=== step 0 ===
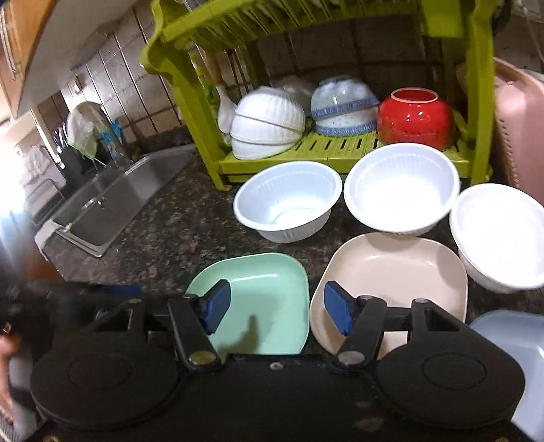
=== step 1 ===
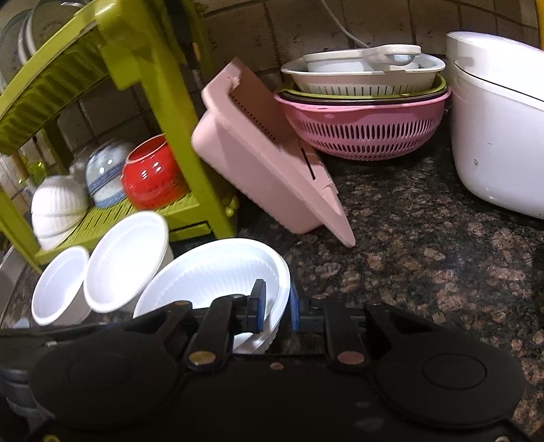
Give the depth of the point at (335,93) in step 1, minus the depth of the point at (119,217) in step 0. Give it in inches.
-21.8
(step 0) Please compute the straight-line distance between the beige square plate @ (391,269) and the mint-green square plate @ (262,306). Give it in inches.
5.4
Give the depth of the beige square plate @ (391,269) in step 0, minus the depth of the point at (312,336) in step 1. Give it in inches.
1.6
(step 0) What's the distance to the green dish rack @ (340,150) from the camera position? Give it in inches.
13.4
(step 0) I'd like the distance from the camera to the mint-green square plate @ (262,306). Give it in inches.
9.9
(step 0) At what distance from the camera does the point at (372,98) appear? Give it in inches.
13.9
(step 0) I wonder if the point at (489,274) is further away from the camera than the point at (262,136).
nope
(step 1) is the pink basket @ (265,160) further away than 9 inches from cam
nope
